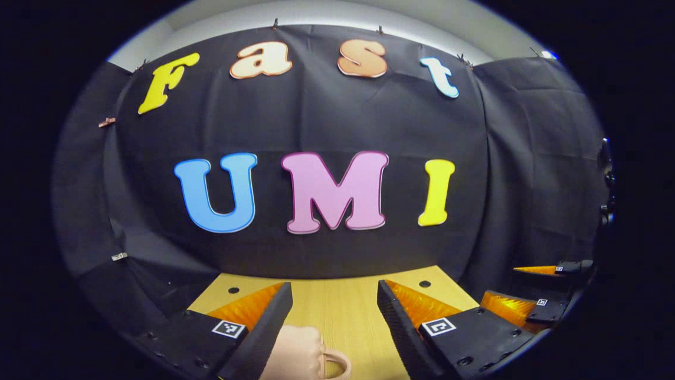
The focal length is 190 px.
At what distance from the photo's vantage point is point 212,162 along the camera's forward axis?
0.464m

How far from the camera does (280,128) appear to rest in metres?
0.466

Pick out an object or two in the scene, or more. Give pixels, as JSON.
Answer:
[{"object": "light wooden desk", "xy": [344, 312]}, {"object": "loop handle", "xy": [346, 365]}]

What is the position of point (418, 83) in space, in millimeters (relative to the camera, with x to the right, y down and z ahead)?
(255, -381, 462)

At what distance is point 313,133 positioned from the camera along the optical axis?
47.4 cm

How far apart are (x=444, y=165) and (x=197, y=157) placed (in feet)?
2.497

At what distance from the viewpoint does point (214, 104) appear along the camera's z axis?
432 millimetres

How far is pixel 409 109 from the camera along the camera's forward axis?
0.491 m

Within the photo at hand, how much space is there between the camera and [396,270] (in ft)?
1.995

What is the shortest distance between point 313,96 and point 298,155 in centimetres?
18.8

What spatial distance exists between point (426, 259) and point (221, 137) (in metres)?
0.830

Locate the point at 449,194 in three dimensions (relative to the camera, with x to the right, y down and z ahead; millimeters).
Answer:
(375, 12, 550)

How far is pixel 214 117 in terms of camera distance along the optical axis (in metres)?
0.439

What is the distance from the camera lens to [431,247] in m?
0.590

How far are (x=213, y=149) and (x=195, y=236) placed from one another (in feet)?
1.177
